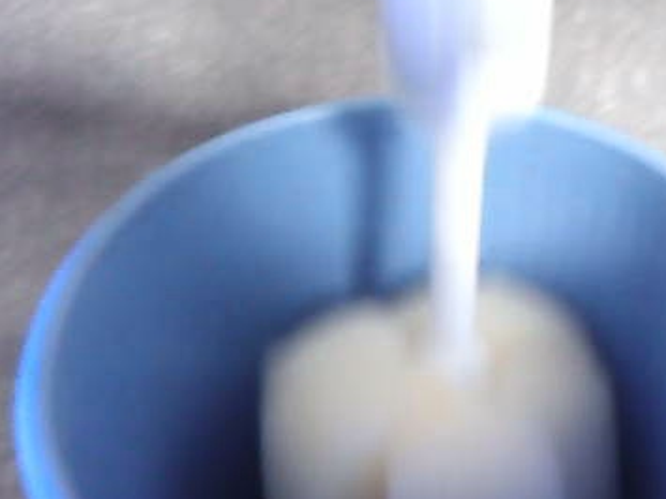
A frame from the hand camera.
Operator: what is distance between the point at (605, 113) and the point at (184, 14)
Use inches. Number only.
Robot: 5.4
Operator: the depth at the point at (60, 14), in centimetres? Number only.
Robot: 15.3
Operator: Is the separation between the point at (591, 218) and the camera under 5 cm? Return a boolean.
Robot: false
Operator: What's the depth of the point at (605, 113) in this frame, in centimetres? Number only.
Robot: 25.0
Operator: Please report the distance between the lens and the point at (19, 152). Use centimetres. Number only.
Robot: 15.6
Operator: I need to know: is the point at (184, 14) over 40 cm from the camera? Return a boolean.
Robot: false
